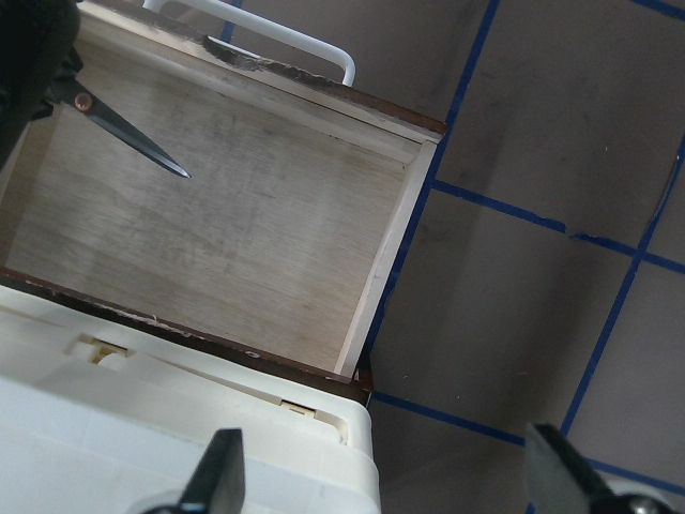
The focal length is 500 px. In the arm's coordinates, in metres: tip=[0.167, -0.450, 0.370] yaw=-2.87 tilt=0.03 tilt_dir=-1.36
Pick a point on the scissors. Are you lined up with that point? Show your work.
Scissors: at (65, 90)
Where the gripper would land: (363, 319)
Offset right in the picture ≈ -0.176 m
Offset up in the picture ≈ 0.153 m
Picture right, in the arm's axes = (cos(yaw), sin(yaw)) = (cos(-2.87), sin(-2.87)) = (-0.963, -0.268)
Picture up, in the arm's axes = (-sin(yaw), cos(yaw)) = (0.268, -0.963)
Move = offset right × picture right + offset up × picture up = -0.176 × (-0.963, -0.268) + 0.153 × (0.268, -0.963) = (0.210, -0.100) m
Goal = tip + move = (0.167, -0.450) + (0.210, -0.100) = (0.377, -0.550) m
Distance to move = √(0.210² + (-0.100)²) = 0.233 m
Lined up (within 0.02 m)? 0.233 ≥ 0.02, so no
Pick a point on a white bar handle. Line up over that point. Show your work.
White bar handle: at (268, 31)
Where the gripper would land: (363, 319)
Offset right in the picture ≈ -0.065 m
Offset up in the picture ≈ 0.212 m
Picture right, in the arm's axes = (cos(yaw), sin(yaw)) = (cos(-2.87), sin(-2.87)) = (-0.963, -0.268)
Picture up, in the arm's axes = (-sin(yaw), cos(yaw)) = (0.268, -0.963)
Move = offset right × picture right + offset up × picture up = -0.065 × (-0.963, -0.268) + 0.212 × (0.268, -0.963) = (0.119, -0.187) m
Goal = tip + move = (0.167, -0.450) + (0.119, -0.187) = (0.286, -0.637) m
Distance to move = √(0.119² + (-0.187)²) = 0.222 m
Lined up already (within 0.02 m)? 0.222 ≥ 0.02, so no
